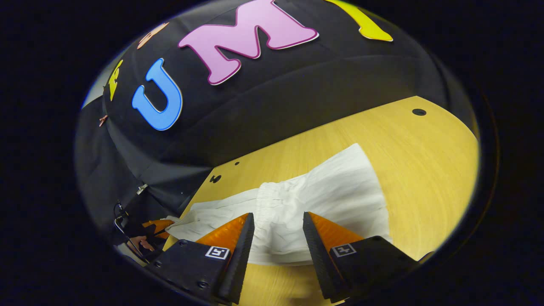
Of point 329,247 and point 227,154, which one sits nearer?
point 329,247

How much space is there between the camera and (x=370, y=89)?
32.0cm

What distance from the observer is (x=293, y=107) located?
418mm

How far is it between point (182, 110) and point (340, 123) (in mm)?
580

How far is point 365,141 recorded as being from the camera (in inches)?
12.32

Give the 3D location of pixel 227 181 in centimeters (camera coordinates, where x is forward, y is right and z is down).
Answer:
(55.7, -19.6, 12.4)

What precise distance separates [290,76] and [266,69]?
0.244ft

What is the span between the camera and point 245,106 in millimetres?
416

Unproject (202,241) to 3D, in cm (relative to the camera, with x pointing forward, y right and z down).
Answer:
(8.0, -5.8, 7.9)

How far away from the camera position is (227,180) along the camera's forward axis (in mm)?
563

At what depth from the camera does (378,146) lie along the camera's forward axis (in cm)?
27.4

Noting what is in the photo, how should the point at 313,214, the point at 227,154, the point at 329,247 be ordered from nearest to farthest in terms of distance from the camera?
the point at 329,247
the point at 313,214
the point at 227,154

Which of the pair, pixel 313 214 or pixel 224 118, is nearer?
pixel 313 214

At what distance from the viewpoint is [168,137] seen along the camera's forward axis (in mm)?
476

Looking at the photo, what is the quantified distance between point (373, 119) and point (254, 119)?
0.418 metres

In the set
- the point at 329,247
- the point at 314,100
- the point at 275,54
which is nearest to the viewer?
the point at 329,247

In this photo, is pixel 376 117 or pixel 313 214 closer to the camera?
pixel 313 214

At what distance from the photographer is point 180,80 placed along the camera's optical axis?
307 mm

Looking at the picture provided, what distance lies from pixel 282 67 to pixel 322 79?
0.412 feet

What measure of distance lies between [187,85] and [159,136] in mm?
310

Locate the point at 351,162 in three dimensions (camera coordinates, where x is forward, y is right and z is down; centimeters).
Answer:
(23.8, 15.7, 1.3)

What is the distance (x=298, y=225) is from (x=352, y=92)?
45.8cm

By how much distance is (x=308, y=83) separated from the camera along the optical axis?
0.344 metres
